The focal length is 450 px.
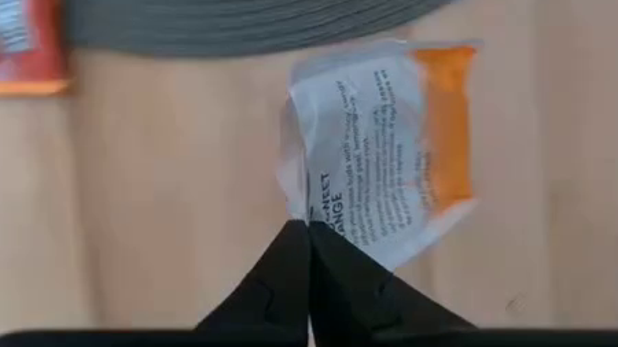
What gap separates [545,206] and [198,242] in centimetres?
13.8

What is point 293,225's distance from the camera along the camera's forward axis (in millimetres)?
102

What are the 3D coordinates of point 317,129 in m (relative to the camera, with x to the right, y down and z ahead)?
(0.002, -0.011, 0.111)

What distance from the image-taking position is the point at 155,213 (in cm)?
17.3

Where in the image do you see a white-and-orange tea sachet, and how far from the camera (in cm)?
[381,150], 12.2 cm

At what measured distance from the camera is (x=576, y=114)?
0.18 meters

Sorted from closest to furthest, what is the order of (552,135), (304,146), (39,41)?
(304,146), (39,41), (552,135)

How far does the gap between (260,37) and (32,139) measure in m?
0.10

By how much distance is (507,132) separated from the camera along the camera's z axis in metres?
0.18

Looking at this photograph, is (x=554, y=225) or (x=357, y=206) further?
(x=554, y=225)

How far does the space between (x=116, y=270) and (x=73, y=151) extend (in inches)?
2.01

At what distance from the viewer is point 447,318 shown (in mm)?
64

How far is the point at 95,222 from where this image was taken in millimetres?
172

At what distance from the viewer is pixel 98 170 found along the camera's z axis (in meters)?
0.17

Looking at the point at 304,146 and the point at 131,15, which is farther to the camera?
the point at 131,15

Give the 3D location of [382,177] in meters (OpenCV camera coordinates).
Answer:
(0.020, 0.001, 0.124)

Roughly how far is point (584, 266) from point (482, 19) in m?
0.10

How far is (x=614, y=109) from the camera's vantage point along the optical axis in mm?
182
